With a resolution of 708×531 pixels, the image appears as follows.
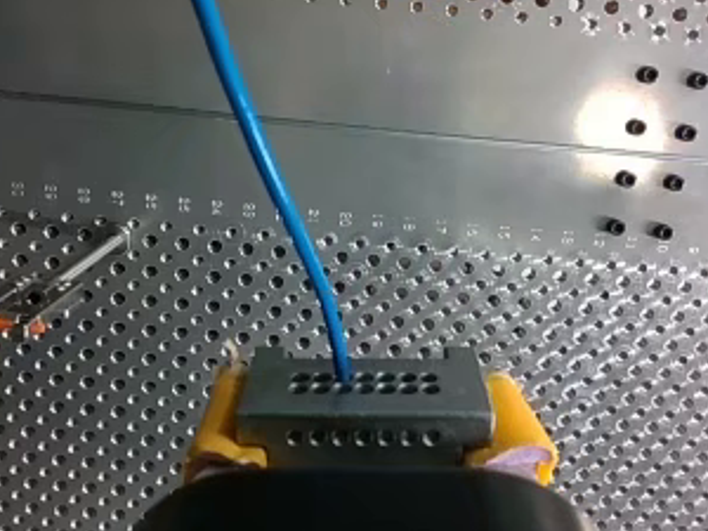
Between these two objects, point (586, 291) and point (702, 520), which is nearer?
point (586, 291)

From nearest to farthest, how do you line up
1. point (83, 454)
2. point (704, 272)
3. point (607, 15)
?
point (607, 15) → point (704, 272) → point (83, 454)

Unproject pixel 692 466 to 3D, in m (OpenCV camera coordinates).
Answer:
(0.235, 0.140, 0.491)

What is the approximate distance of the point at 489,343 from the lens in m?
0.466

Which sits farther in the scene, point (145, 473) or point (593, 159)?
point (145, 473)

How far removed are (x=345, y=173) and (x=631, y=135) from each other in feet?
0.566

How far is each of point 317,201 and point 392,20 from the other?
113mm

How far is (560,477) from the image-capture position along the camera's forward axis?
0.493 metres

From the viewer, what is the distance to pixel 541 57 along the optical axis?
418 mm

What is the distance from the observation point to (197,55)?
1.365 ft

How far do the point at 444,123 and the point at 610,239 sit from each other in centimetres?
12.8

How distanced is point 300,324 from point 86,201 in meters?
0.153

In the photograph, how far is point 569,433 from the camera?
48.4 centimetres

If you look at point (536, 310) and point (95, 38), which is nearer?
point (95, 38)

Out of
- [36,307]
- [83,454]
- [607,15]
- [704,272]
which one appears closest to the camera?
[36,307]

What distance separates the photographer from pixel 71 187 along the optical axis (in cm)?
43.6

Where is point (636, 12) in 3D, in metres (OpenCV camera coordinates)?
(0.160, -0.143, 0.411)

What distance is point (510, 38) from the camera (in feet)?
1.360

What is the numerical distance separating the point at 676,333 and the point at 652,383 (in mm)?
37

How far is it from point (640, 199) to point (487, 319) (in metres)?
0.119

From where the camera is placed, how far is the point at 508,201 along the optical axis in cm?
44.0

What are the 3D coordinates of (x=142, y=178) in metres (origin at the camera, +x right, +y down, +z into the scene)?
(-0.128, -0.053, 0.435)

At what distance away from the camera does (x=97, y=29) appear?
1.352 ft
